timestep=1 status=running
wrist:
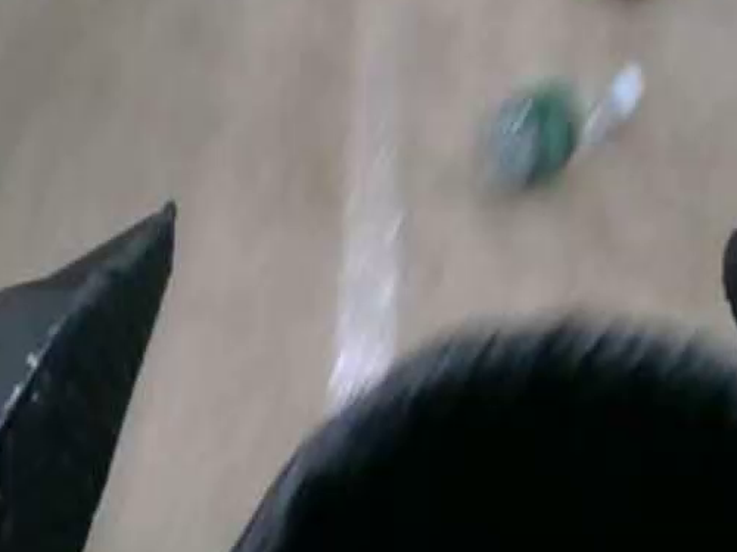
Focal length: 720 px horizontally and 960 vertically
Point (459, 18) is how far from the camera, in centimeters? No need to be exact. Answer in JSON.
{"result_cm": 80}
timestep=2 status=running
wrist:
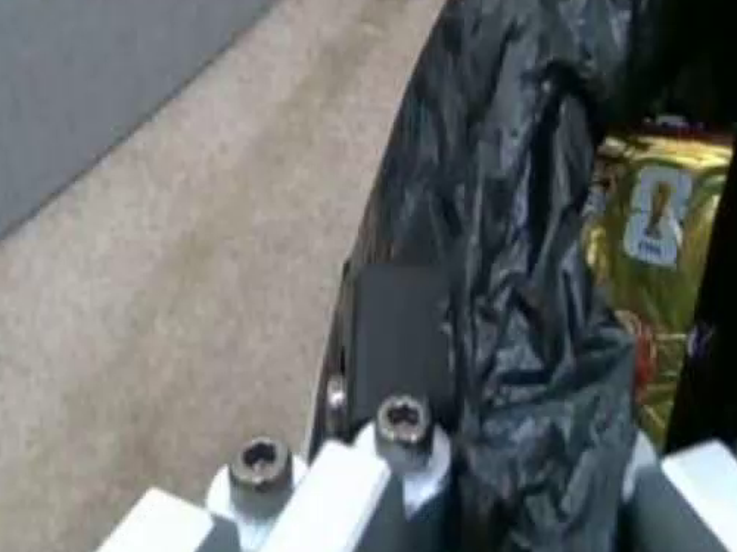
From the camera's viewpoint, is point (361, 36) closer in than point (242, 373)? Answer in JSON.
{"result": false}
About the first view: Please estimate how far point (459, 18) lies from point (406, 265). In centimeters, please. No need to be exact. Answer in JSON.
{"result_cm": 28}
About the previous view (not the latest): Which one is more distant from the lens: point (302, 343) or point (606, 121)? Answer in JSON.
{"result": "point (606, 121)"}
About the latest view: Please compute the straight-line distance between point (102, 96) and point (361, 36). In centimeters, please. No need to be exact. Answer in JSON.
{"result_cm": 29}
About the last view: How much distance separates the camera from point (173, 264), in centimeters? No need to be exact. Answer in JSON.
{"result_cm": 61}
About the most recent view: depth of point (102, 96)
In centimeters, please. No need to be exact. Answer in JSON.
{"result_cm": 63}
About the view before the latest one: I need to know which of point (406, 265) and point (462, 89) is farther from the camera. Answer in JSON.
{"result": "point (462, 89)"}
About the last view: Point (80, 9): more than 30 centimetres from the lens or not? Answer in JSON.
{"result": true}
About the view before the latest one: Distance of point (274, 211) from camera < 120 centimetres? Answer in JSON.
{"result": true}
